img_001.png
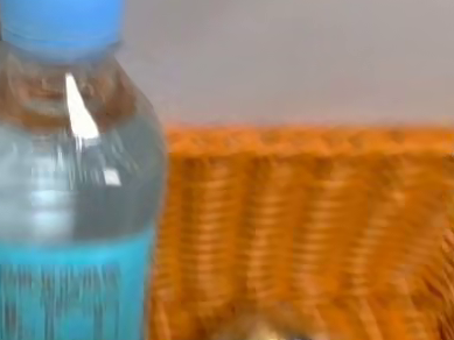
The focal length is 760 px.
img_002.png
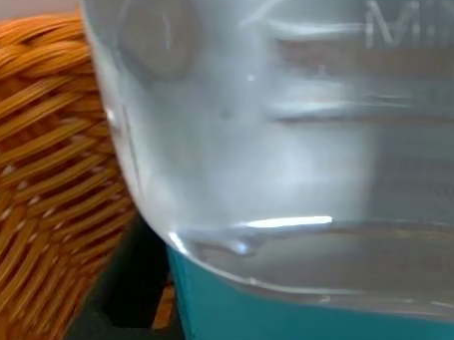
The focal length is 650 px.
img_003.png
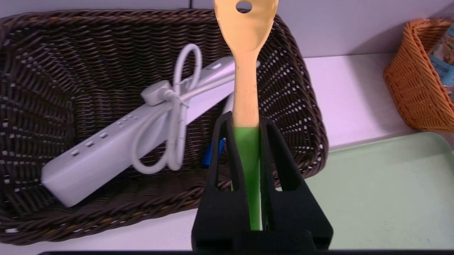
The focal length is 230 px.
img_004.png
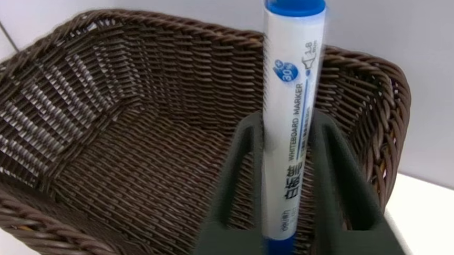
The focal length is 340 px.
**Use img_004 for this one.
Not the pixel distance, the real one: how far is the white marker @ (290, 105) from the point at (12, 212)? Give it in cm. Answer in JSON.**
{"estimate_cm": 15.9}

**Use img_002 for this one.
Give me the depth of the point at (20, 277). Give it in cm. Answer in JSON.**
{"estimate_cm": 16.5}

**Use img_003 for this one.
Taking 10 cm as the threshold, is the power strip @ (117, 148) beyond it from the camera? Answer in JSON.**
{"estimate": true}

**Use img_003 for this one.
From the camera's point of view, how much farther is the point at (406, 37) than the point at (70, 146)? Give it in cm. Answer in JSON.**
{"estimate_cm": 8.5}

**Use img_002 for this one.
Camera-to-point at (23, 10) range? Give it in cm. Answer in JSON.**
{"estimate_cm": 15.7}

